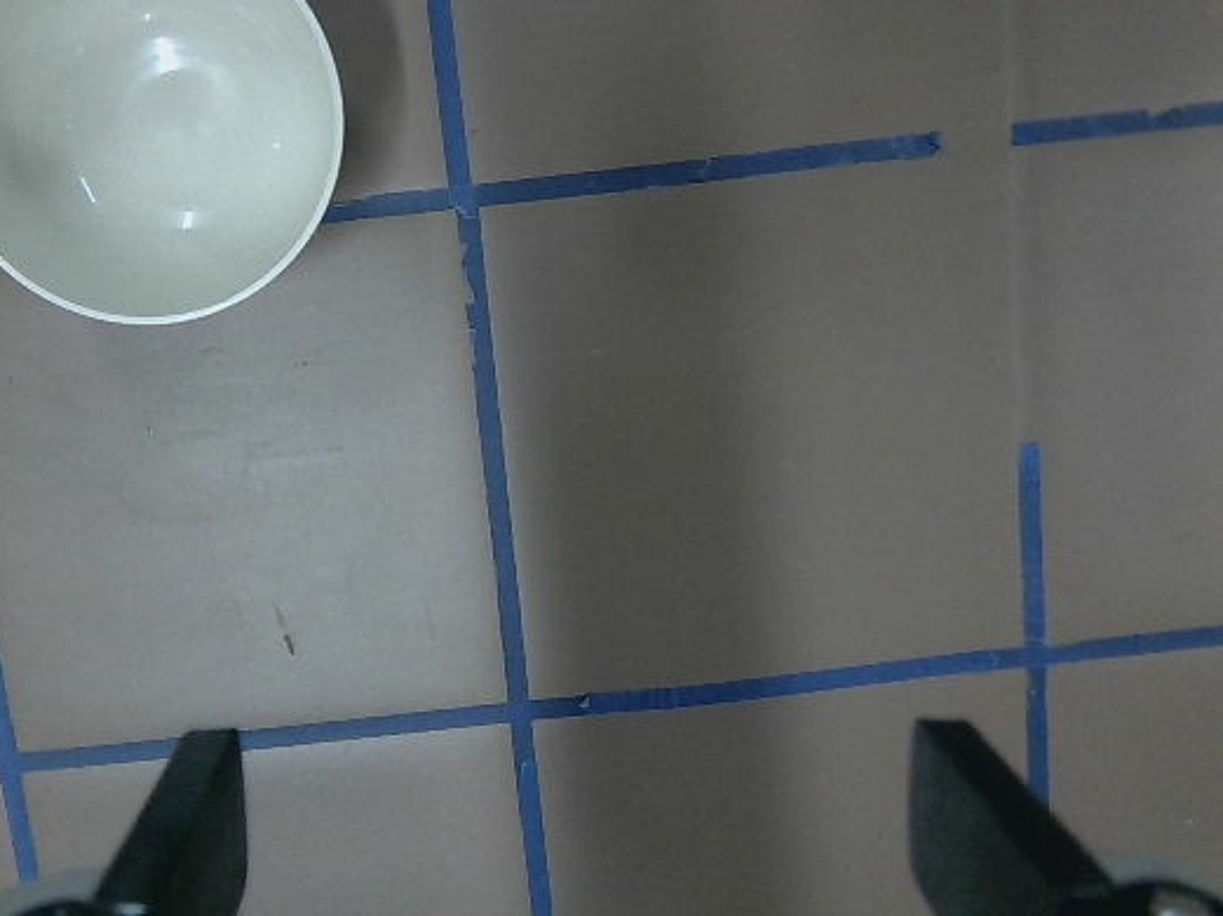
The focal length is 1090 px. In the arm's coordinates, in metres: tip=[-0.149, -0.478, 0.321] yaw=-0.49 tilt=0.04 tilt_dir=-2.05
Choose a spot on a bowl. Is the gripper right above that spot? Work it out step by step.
Bowl: pixel (137, 104)
Where the gripper would land: (513, 376)
Gap right in the picture ≈ -0.161 m
Gap up in the picture ≈ 0.119 m
Picture right, in the arm's axes = (cos(yaw), sin(yaw)) = (cos(-0.49), sin(-0.49)) = (0.882, -0.471)
Picture up, in the arm's axes = (-sin(yaw), cos(yaw)) = (0.471, 0.882)
Move = gap right × picture right + gap up × picture up = -0.161 × (0.882, -0.471) + 0.119 × (0.471, 0.882) = (-0.086, 0.181) m
Goal = tip + move = (-0.149, -0.478) + (-0.086, 0.181) = (-0.235, -0.297) m
Length of the move = √((-0.086)² + 0.181²) = 0.200 m
Lined up (within 0.02 m)? 0.200 ≥ 0.02, so no
